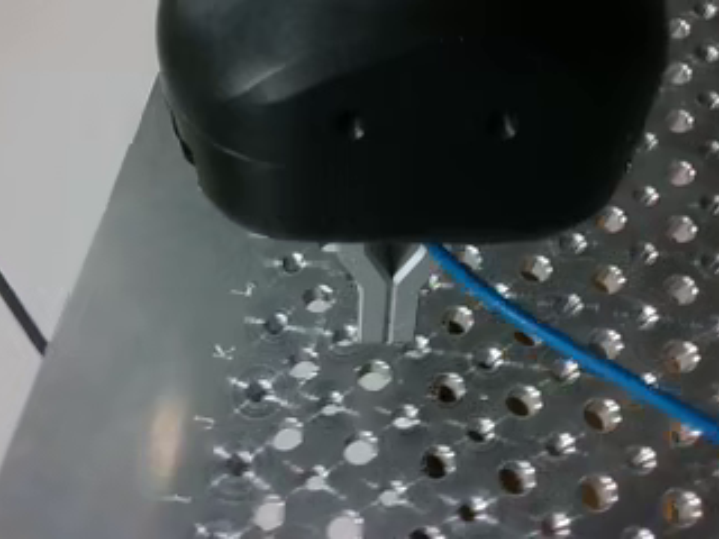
Operator: which of point (288, 369) and point (97, 198) does the camera see from farther away
Return JSON.
Robot: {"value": "point (97, 198)"}
Operator: What distance separates point (1, 41) from the camera in cm? Return JSON.
Robot: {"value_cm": 25.6}
Operator: Estimate the camera's range to point (167, 124). Use cm. Return JSON.
Robot: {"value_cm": 22.7}
Operator: Distance of point (21, 104) from the lens in cm? Return JSON.
Robot: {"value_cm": 24.2}
Operator: Point (239, 403) — depth in cm? Return JSON.
Robot: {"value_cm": 18.4}
Operator: Depth of point (688, 481) from the viewer in cm? Return JSON.
Robot: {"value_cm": 17.3}
